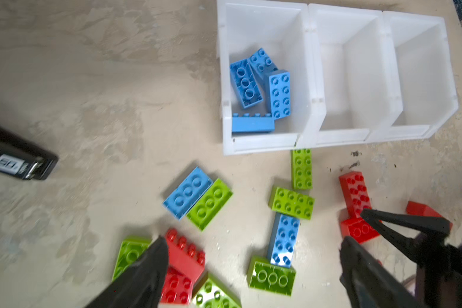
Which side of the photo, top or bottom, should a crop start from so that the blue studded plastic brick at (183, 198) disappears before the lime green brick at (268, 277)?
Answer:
top
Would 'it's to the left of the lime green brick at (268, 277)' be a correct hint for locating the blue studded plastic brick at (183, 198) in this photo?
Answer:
yes
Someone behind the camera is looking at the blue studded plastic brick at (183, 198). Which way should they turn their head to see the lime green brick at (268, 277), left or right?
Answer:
right
